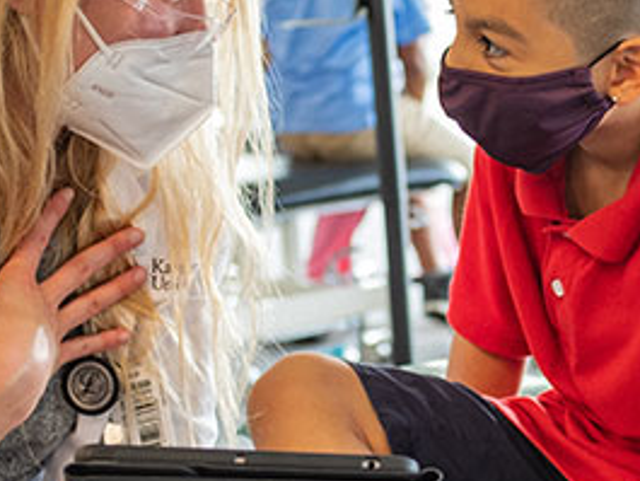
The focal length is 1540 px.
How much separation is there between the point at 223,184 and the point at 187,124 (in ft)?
0.37

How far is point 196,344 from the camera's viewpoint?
1695 mm

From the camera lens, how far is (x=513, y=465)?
1.73 metres

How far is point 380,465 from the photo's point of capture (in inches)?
46.4

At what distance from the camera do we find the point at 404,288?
3.94m

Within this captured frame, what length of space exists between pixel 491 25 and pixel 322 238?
12.5ft

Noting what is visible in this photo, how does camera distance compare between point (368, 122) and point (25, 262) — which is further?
point (368, 122)

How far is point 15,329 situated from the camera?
1.36 m

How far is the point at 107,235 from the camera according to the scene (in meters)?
1.59

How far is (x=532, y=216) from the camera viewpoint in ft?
5.67

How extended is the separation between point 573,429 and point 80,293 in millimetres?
573

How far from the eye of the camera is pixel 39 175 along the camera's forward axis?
4.74 ft

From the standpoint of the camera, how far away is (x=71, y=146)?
162 cm

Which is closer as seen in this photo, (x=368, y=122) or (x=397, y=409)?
(x=397, y=409)

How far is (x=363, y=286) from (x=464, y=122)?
9.20ft

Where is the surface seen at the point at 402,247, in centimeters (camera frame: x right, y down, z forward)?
(21, 2, 389)

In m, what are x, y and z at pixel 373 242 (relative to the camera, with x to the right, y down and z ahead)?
(0.22, 0.01, 6.53)

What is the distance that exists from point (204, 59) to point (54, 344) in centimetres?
35

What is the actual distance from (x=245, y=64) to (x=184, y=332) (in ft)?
0.97

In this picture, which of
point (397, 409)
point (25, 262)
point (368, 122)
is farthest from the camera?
point (368, 122)

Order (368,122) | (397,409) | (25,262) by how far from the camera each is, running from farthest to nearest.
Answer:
(368,122) > (397,409) > (25,262)

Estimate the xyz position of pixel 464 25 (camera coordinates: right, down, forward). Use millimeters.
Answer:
(151, -225, 1614)

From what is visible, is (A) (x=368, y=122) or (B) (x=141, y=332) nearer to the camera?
(B) (x=141, y=332)
